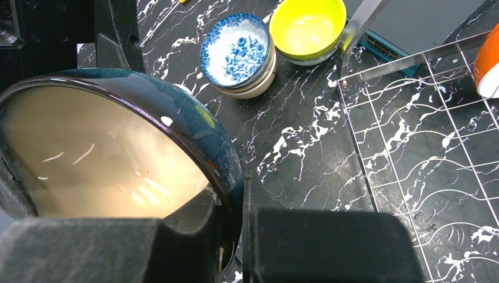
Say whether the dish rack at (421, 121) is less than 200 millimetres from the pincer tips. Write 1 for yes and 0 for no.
0
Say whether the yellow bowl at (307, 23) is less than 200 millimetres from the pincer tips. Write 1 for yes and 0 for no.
0
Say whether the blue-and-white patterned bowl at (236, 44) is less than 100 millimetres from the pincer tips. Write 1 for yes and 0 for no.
0
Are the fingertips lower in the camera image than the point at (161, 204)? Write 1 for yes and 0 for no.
0
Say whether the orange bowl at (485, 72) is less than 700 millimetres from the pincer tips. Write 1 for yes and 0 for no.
1
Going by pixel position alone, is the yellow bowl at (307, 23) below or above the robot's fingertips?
above
